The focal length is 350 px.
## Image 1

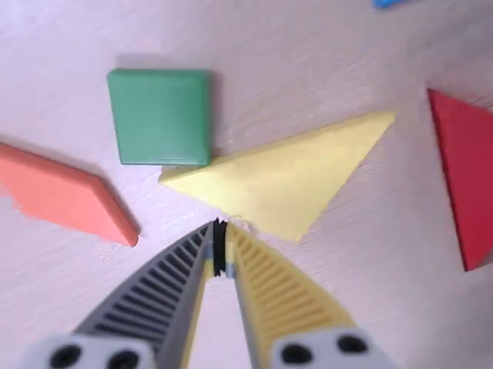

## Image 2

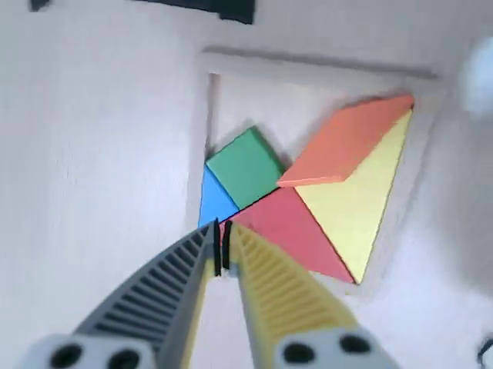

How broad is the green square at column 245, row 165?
roughly 3.7 cm
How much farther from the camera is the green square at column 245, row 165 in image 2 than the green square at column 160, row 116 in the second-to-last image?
7.3 cm
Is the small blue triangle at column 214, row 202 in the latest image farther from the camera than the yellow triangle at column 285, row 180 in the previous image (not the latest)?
yes
